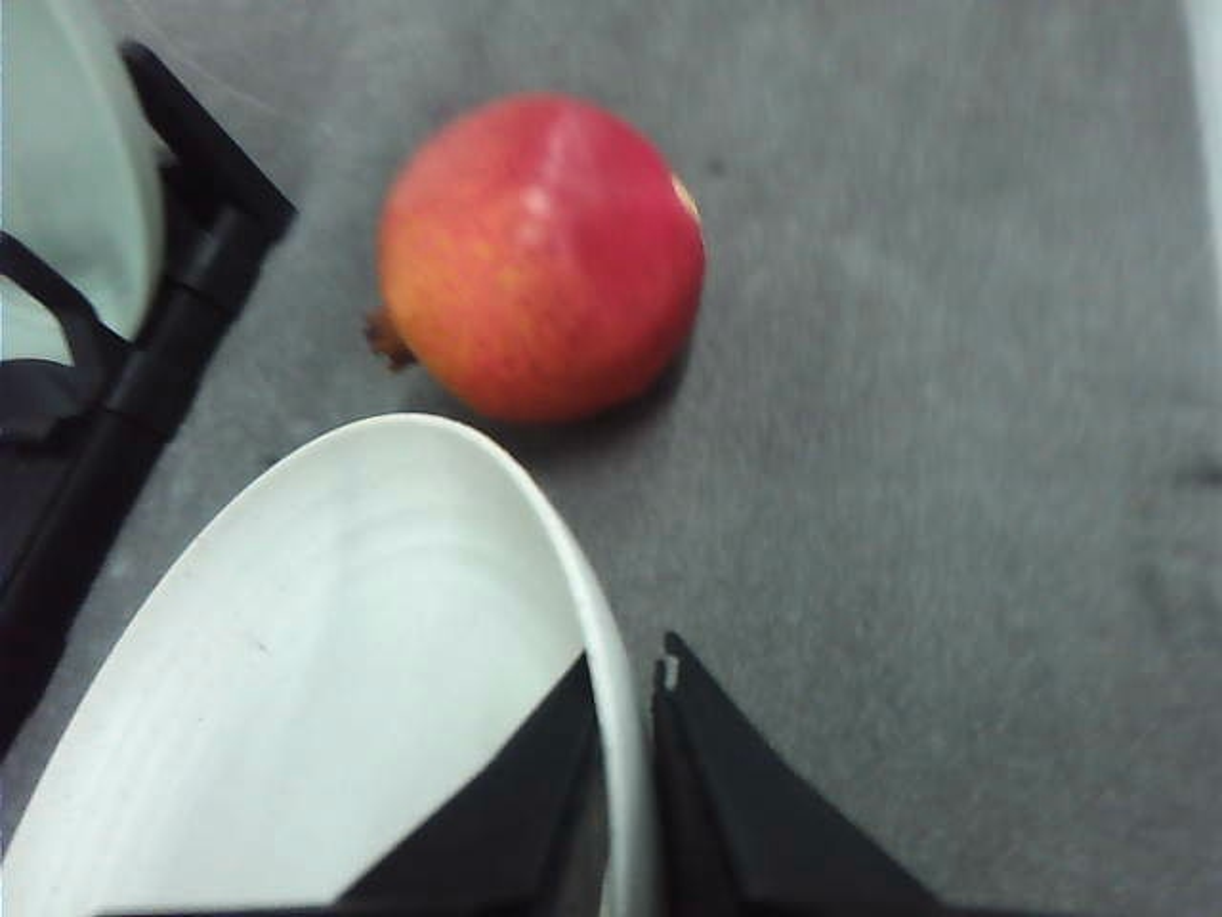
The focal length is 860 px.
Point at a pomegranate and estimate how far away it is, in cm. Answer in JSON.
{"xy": [541, 260], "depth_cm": 18.8}
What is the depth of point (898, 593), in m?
0.192
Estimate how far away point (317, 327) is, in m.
0.306
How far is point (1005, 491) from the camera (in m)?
0.196
